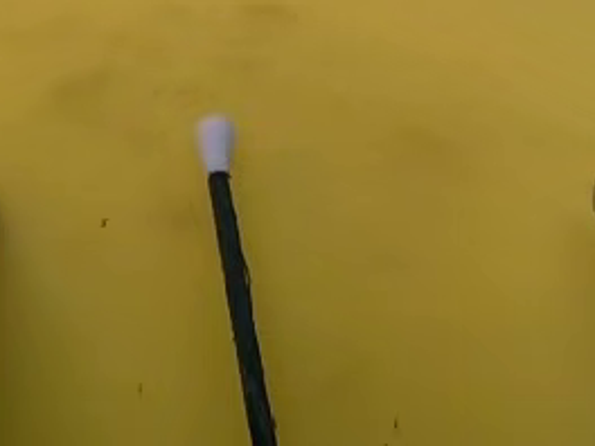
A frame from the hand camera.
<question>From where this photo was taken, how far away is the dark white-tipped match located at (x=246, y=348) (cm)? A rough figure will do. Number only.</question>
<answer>10</answer>
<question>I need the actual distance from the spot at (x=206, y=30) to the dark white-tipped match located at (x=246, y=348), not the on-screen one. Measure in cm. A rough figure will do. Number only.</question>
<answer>5</answer>
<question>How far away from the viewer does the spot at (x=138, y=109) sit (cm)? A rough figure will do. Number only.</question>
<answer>11</answer>
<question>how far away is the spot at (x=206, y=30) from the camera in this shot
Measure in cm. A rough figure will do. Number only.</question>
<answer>12</answer>
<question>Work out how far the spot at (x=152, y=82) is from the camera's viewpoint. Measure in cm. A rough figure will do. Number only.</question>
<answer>12</answer>
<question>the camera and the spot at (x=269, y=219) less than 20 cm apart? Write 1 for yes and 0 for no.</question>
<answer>1</answer>
